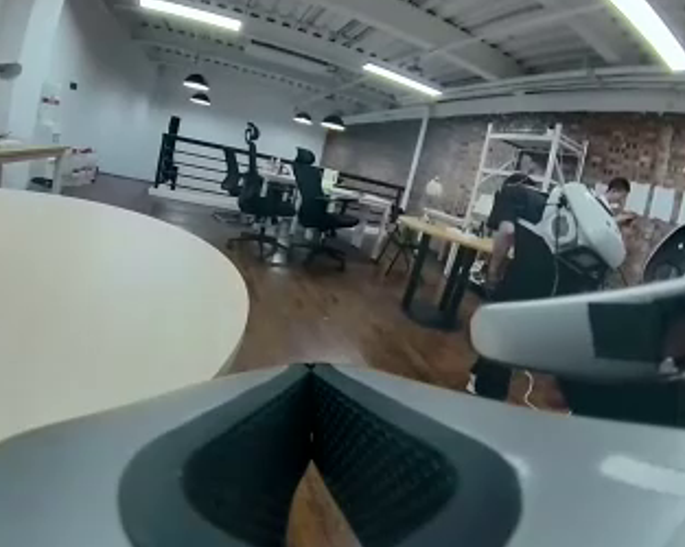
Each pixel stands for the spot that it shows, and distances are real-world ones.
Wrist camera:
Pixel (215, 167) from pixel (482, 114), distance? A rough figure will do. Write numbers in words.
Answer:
Three hundred ninety-one centimetres.
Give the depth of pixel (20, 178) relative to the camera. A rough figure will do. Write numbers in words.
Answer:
Two hundred seven centimetres.
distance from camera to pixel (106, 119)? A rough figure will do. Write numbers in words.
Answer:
Three hundred seventy-eight centimetres.
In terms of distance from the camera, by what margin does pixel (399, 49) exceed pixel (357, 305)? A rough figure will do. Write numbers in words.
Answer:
One hundred twenty-nine centimetres.
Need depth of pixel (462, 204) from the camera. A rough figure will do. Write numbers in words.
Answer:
Four hundred thirty-seven centimetres.
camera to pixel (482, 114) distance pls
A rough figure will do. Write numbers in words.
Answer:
Four hundred nine centimetres.
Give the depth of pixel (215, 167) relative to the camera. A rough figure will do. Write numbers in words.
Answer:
Four hundred thirty-nine centimetres.
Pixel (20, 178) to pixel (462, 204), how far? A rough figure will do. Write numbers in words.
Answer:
Five hundred seven centimetres.
